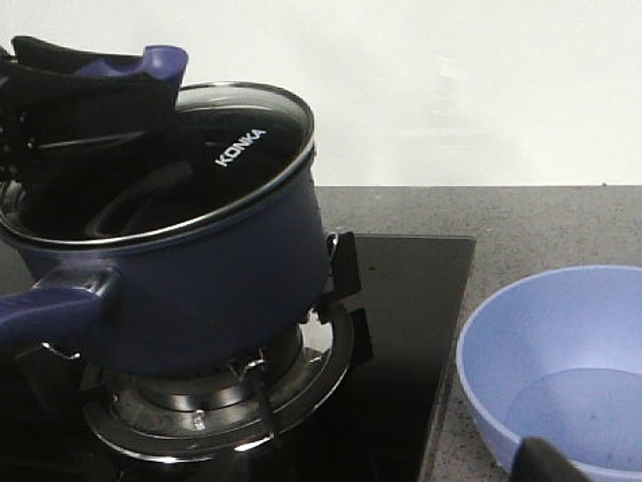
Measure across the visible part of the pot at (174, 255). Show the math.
True size ≈ 12.3 cm
Edge pixels: (137, 138), (139, 373)
Size in the image = sqrt((139 - 137)^2 + (373 - 138)^2) = 235 px
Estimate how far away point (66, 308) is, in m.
0.282
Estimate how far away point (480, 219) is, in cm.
57.5
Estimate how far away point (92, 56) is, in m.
0.357
